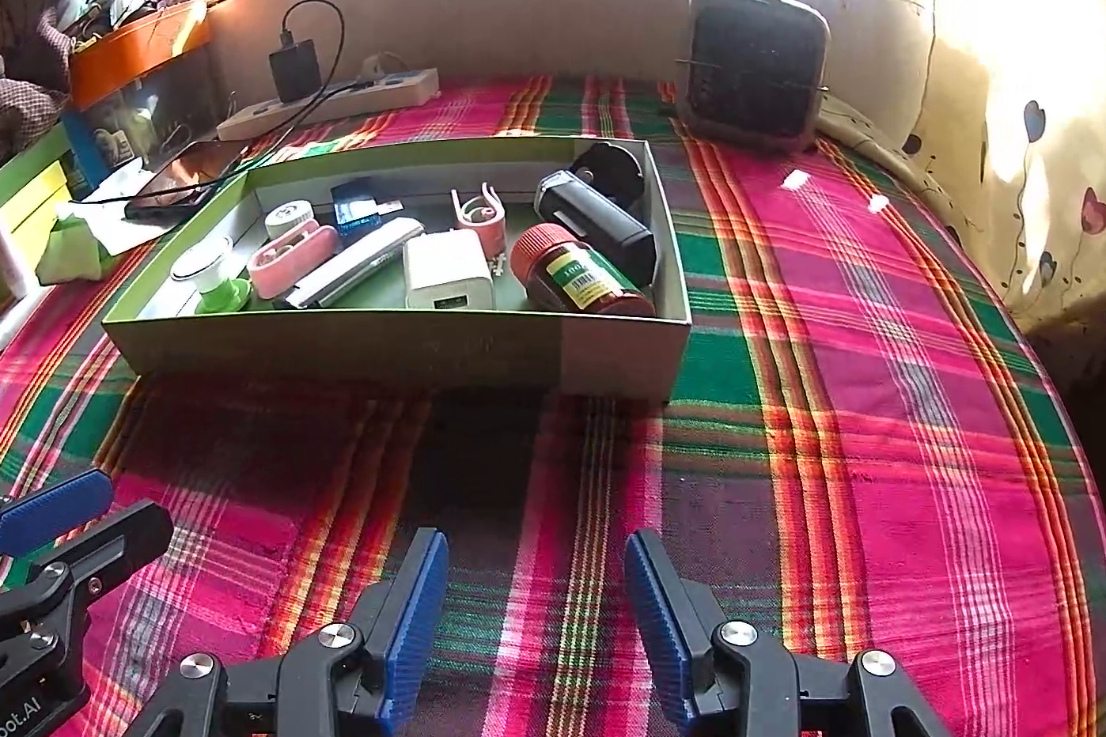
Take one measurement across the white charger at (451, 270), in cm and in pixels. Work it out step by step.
True span ≈ 3.2 cm
Edge pixels: (404, 274), (489, 268)
Span in the image = √((489 - 404)² + (274 - 268)²) = 85 px
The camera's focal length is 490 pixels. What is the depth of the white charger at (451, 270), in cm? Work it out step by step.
Distance = focal length · true span / span in the image = 490 · 3.2 / 85 = 18.4 cm
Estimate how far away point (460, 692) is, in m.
0.11
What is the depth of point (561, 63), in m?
0.45
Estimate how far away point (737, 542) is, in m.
0.13
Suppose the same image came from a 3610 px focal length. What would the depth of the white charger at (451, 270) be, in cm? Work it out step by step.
Distance = focal length · true span / span in the image = 3610 · 3.2 / 85 = 135.9 cm
